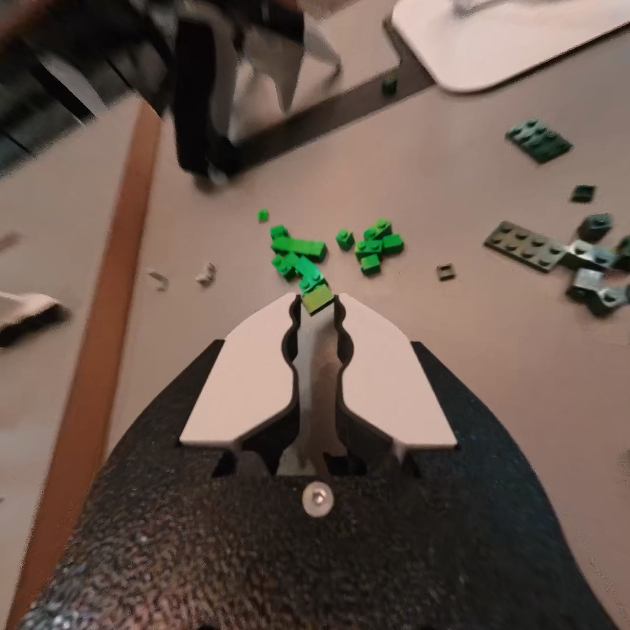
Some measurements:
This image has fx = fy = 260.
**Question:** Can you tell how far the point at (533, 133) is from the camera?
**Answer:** About 0.155 metres.

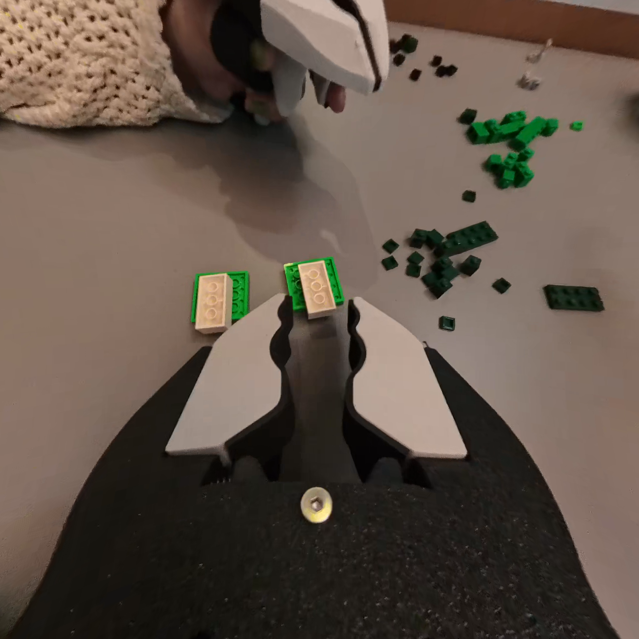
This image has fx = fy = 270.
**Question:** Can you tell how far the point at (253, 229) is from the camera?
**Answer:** About 0.188 metres.

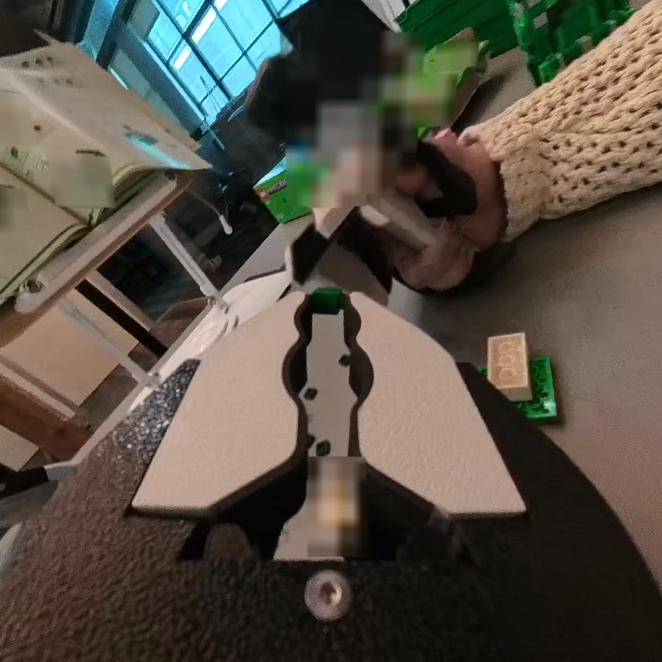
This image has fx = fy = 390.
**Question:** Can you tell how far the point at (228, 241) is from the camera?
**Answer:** About 3.198 metres.

